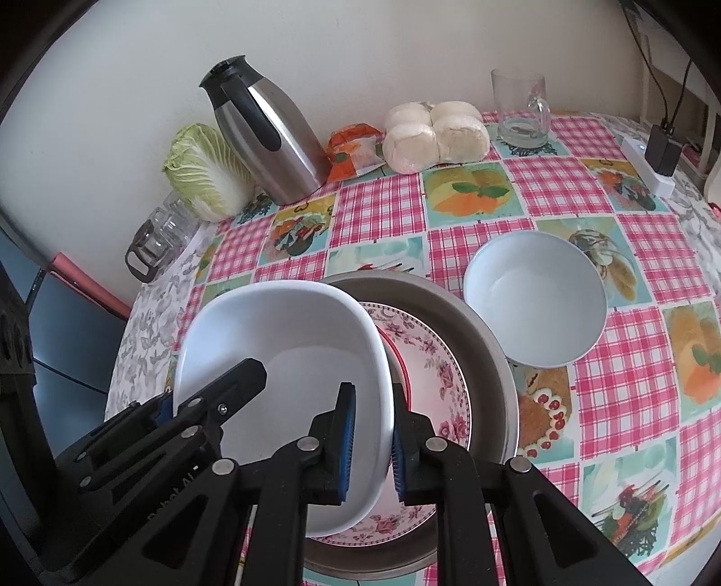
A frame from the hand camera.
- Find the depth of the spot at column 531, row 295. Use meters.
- Close to 0.194 m.
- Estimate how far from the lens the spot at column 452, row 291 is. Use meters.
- Its depth is about 0.251 m.
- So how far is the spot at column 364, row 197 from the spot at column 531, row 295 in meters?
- 0.257 m or so.
